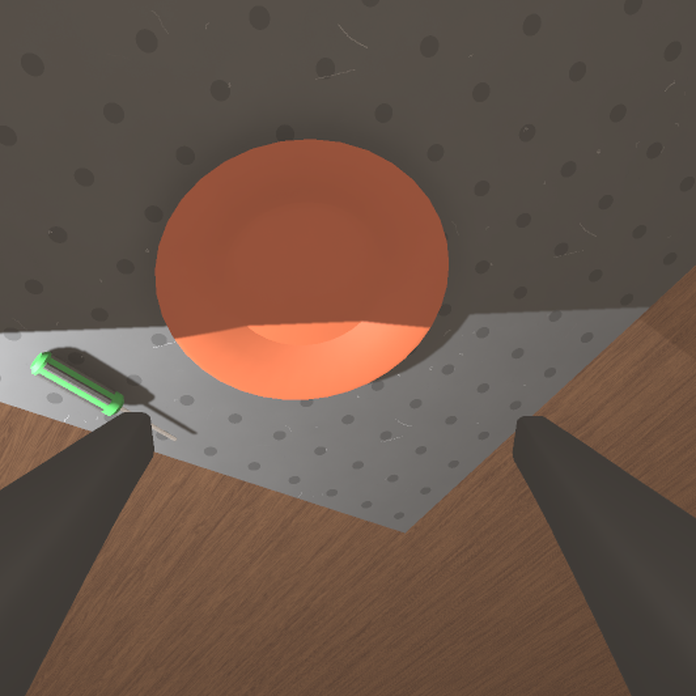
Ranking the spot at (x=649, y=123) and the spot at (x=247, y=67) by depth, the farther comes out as the spot at (x=649, y=123).
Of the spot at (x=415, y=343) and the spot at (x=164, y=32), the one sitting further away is the spot at (x=415, y=343).
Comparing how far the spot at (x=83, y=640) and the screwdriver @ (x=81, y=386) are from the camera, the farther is the spot at (x=83, y=640).
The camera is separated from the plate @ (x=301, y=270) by 37 cm.
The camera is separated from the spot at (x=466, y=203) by 37 cm.
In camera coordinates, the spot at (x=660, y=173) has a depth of 38 cm.
